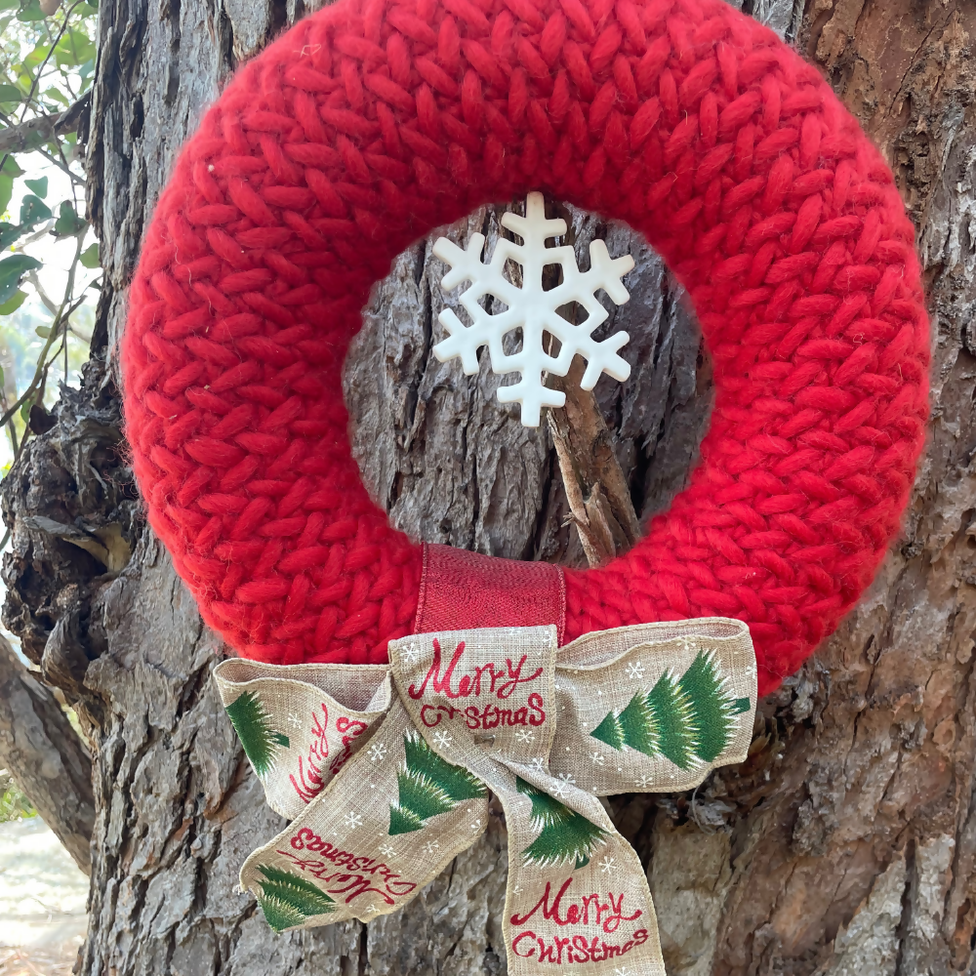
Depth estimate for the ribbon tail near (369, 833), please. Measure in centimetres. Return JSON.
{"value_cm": 46.3}

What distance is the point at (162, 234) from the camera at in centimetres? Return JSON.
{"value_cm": 45.3}

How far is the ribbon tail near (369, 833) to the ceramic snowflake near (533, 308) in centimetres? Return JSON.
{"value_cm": 24.0}

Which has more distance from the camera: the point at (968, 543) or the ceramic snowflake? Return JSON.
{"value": "point at (968, 543)"}

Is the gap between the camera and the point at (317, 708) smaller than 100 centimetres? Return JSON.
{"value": true}

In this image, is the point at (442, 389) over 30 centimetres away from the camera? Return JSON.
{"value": true}

